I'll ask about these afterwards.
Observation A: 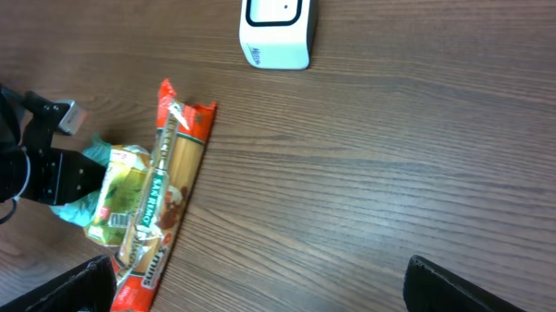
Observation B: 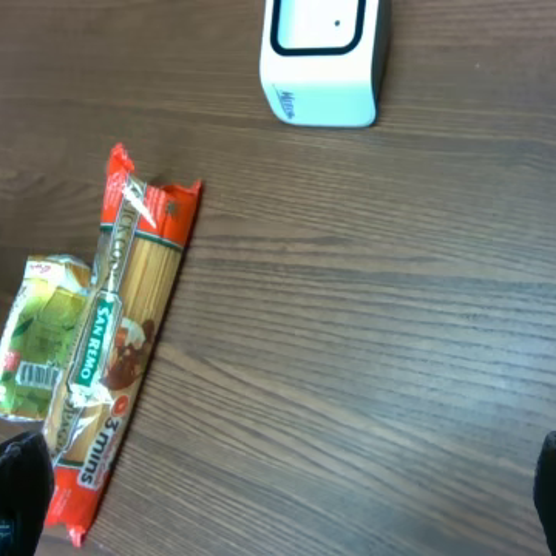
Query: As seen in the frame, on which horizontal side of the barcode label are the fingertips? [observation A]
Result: right
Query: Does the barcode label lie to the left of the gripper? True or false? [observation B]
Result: true
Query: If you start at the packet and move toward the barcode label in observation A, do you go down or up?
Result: down
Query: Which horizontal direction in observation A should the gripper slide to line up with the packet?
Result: left
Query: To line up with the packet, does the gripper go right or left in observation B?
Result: left
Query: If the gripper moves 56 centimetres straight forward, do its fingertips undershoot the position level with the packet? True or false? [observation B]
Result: false
